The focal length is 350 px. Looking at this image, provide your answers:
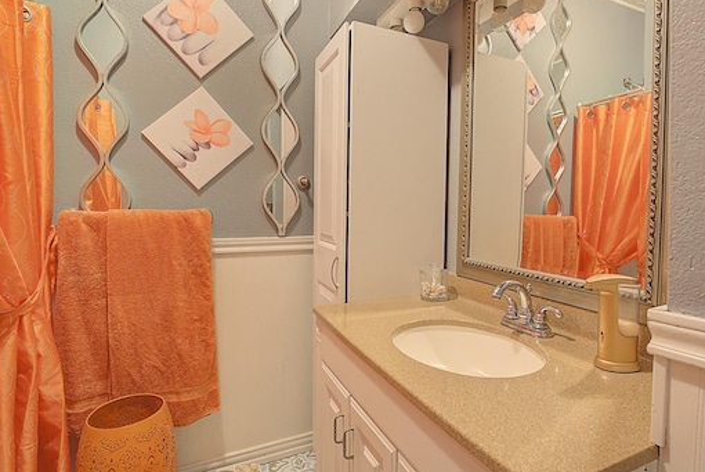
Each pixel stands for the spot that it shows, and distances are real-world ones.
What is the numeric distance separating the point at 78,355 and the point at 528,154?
1605mm

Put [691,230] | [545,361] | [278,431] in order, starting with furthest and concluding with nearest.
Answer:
1. [278,431]
2. [545,361]
3. [691,230]

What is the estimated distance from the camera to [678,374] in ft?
1.67

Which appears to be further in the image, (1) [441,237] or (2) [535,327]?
(1) [441,237]

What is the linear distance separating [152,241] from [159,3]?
0.91 metres

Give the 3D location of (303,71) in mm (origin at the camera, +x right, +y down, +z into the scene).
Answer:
(-222, -743, 1553)

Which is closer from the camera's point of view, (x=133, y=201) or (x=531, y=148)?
(x=531, y=148)

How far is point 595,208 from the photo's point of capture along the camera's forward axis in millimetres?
880

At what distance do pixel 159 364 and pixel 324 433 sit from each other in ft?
2.22

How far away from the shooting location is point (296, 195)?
1582 millimetres

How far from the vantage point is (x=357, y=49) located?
3.83 ft

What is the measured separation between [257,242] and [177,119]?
0.58 meters

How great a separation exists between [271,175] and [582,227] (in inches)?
45.4

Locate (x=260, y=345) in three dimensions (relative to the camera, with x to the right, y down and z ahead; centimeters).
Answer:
(-41, 48, 157)

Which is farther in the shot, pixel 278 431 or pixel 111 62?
pixel 278 431

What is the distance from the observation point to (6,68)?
97 centimetres

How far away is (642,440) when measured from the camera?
54 centimetres

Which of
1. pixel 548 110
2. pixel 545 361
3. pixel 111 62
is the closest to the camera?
pixel 545 361

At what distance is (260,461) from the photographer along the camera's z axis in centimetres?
158

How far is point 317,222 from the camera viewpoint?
4.91 ft

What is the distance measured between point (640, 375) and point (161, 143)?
1.58m

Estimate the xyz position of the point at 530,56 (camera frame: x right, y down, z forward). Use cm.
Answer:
(51, -52, 101)

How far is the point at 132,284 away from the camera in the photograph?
4.18ft
